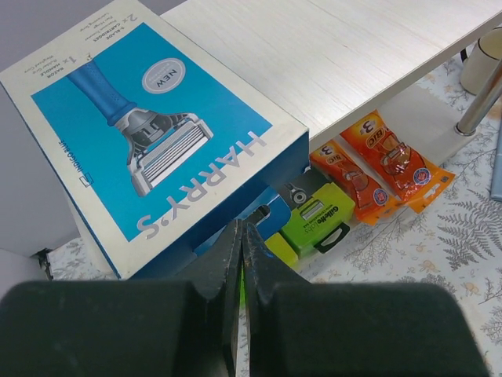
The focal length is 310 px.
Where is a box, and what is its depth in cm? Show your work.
Pixel: (161, 144)
Edge pixels: (64, 187), (238, 76)
Span in pixels = sqrt((238 - 64)**2 + (187 - 76)**2) = 206 px
Physical span ~ 11.1 cm
Distance from the camera = focal length * physical span / span in pixels = 310 * 11.1 / 206 = 16.7 cm
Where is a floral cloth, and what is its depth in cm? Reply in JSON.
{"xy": [447, 247], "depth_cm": 47.0}
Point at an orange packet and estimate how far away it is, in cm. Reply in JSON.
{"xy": [417, 181], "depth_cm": 44.3}
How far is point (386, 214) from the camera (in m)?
0.424
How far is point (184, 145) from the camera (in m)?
0.159
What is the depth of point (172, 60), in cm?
19.0
